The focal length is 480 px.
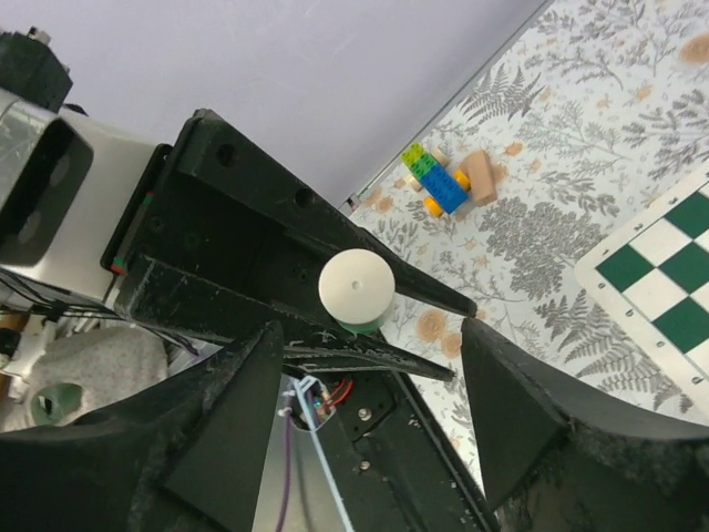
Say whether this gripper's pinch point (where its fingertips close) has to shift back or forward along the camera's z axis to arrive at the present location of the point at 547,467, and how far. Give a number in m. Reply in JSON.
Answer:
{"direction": "back", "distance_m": 0.077}

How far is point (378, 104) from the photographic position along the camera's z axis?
2.477ft

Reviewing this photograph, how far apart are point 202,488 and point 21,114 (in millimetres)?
101

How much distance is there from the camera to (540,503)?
0.08 m

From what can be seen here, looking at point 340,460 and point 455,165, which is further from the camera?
point 455,165

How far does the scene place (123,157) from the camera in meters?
0.17

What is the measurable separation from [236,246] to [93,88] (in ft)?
1.80

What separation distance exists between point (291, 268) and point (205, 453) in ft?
0.43

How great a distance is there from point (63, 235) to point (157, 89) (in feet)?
1.81

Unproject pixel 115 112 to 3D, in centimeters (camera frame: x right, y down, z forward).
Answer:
(-31.0, -20.0, 63.4)

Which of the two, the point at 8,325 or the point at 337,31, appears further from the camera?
the point at 8,325

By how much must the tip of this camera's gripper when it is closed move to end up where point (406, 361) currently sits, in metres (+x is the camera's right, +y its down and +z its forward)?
(0.015, 0.017, 0.035)

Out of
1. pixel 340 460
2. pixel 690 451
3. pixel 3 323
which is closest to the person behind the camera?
pixel 690 451

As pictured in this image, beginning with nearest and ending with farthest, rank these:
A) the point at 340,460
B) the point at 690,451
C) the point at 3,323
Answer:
the point at 690,451, the point at 340,460, the point at 3,323

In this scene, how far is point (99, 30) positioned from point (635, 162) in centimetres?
62.1

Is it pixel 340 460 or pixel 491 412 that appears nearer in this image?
pixel 491 412

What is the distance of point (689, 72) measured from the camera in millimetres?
476

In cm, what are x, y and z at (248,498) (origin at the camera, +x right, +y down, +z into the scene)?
(-2.4, 5.3, 10.9)

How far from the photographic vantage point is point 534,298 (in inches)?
18.74

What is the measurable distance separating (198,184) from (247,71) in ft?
1.80

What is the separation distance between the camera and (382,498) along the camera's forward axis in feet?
1.57

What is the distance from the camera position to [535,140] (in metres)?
0.57

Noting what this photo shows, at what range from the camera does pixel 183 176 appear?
17.0cm

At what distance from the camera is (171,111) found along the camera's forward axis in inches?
25.82

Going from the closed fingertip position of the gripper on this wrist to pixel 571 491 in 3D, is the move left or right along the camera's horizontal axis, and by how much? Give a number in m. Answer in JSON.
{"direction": "right", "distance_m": 0.024}

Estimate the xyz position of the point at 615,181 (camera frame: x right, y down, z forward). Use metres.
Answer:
(0.266, -0.086, 0.476)

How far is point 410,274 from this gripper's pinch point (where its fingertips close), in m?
0.04
